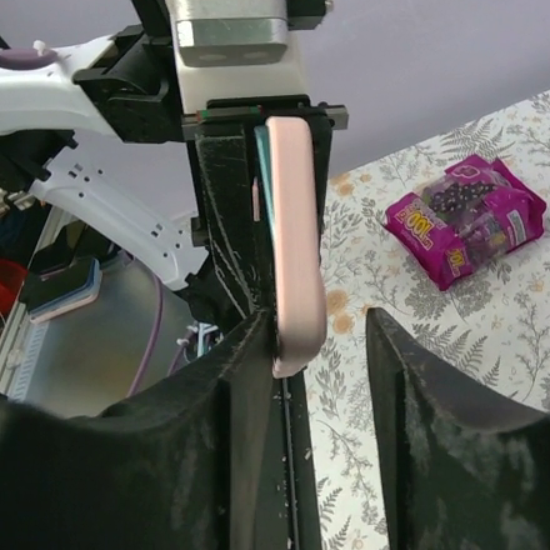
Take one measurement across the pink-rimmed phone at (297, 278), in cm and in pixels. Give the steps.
True size ≈ 7.3 cm
Edge pixels: (294, 117), (300, 368)
Size in pixels = √((300 − 294)² + (368 − 117)²) = 251 px
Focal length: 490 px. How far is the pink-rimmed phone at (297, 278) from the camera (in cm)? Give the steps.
Distance from the camera = focal length × true size / size in pixels = 490 × 7.3 / 251 = 14.3 cm
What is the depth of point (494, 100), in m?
0.84
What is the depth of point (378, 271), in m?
0.68
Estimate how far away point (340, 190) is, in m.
0.81
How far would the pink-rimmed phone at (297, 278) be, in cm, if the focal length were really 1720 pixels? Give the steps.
Distance from the camera = focal length × true size / size in pixels = 1720 × 7.3 / 251 = 50.0 cm
